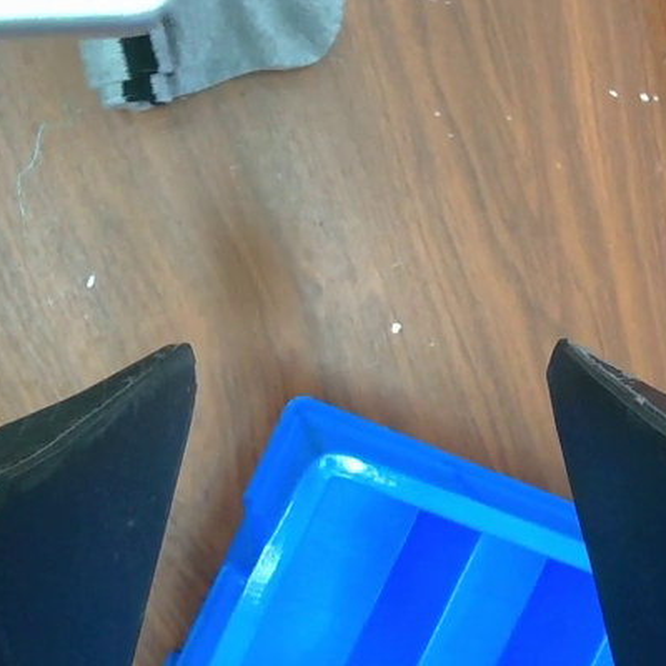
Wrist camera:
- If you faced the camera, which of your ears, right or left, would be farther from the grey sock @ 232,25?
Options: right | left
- left
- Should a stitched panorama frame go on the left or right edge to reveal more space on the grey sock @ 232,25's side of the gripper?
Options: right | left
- left
